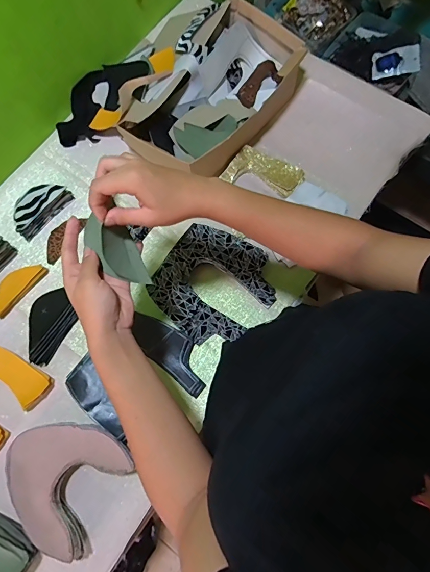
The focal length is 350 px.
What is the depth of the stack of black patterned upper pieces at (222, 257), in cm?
61.0
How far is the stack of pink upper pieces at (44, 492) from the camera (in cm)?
52.6
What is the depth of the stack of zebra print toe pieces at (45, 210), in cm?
65.2
